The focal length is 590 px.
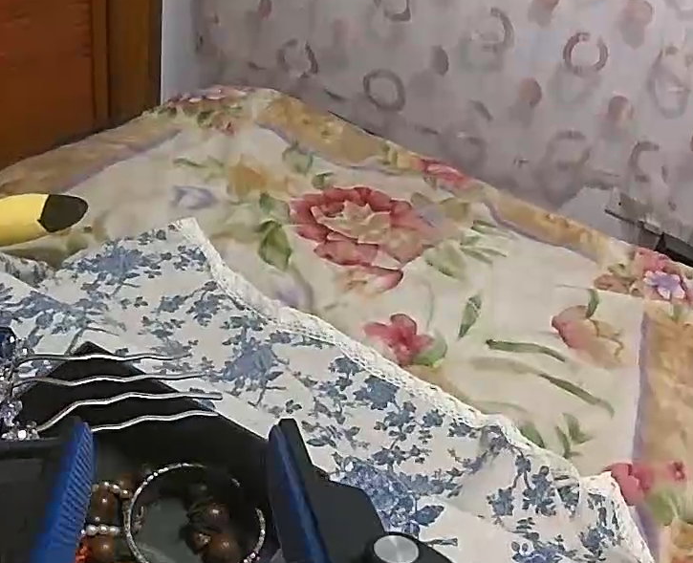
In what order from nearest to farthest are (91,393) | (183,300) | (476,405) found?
1. (91,393)
2. (183,300)
3. (476,405)

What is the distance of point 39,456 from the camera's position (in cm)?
15.2

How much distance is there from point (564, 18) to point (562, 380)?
1.31 m

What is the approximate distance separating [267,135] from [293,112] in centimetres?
12.4

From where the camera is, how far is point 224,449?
0.24 m

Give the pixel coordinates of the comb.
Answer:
(10, 386)

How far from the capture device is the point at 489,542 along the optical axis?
27.4cm

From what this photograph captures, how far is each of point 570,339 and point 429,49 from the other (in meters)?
1.26

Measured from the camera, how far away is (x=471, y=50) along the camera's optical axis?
1.81m

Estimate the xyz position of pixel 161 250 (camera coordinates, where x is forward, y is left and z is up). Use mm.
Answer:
(771, 250, 42)

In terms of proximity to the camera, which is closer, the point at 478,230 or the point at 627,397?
the point at 627,397

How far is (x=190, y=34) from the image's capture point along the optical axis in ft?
6.95

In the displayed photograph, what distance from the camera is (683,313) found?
1023 millimetres

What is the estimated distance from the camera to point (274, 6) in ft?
6.40

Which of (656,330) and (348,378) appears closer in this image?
(348,378)

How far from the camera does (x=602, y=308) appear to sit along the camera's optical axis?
1001mm

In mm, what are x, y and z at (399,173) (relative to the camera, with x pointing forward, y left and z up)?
(1264, -119, 230)

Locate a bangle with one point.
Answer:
(198, 522)

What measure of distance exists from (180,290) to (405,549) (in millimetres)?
666
